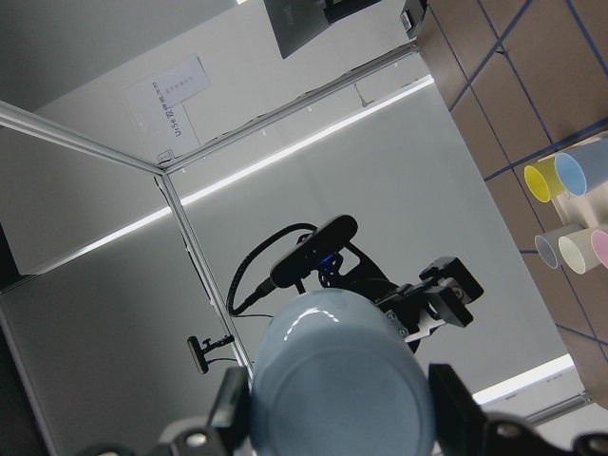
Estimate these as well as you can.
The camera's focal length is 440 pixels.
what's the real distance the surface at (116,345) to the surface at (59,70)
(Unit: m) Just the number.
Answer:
1.80
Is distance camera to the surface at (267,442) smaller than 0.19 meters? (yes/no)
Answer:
Yes.
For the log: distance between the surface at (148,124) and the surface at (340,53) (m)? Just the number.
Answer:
1.26
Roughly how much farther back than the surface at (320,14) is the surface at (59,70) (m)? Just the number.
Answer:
1.65
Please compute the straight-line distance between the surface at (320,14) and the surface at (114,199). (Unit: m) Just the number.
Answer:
1.98
